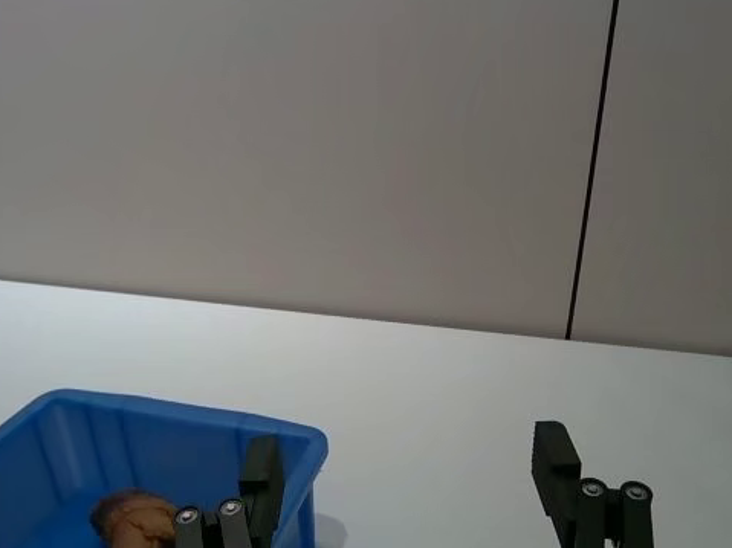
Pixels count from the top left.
1. From where this photo was taken, how far away is pixel [121, 104], in cm? Just the number.
56.4
2. Tell me the distance from the viewpoint to pixel [442, 298]. In cm, please. Just the number.
56.8
3. Tell me whether pixel [338, 463] is closer to the camera than pixel [480, 200]. Yes or no?
yes
4. What is the depth value of pixel [216, 32], in cm? Just the number.
52.0
5. From the camera's point of view, is pixel [129, 338] more than 30 centimeters away? Yes or no?
yes
